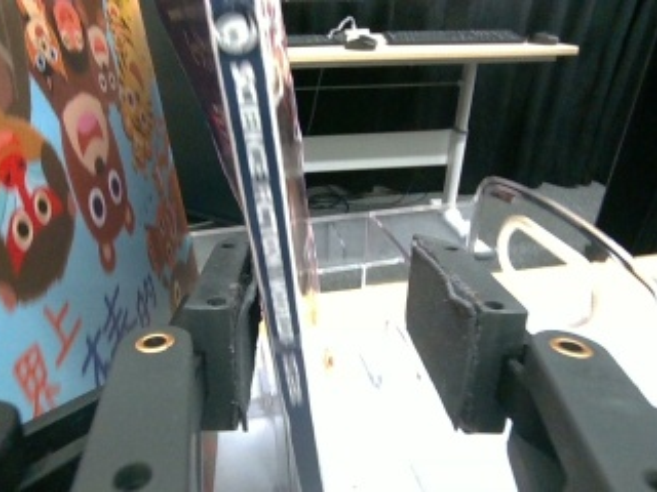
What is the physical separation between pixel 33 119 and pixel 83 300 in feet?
0.162

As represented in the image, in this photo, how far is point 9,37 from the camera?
0.096 meters

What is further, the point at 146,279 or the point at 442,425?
the point at 442,425

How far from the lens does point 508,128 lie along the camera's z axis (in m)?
2.123

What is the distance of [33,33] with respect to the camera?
10.6cm

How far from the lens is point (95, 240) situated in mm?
132

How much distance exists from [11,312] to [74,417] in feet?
0.135

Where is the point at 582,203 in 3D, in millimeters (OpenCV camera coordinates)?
(1170, -195, 2161)

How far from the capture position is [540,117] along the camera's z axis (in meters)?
2.128

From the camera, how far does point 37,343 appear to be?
9.6cm

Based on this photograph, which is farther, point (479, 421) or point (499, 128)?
point (499, 128)

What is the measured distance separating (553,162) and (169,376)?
98.38 inches

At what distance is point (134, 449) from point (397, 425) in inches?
10.93

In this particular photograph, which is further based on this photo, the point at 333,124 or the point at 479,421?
the point at 333,124

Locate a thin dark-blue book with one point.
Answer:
[267,154]

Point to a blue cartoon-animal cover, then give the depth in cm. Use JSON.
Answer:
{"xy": [9, 206], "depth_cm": 9.1}

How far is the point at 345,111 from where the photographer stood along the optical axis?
1.833 metres

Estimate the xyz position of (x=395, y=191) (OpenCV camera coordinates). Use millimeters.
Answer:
(320, -266, 2217)

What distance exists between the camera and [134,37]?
0.616ft
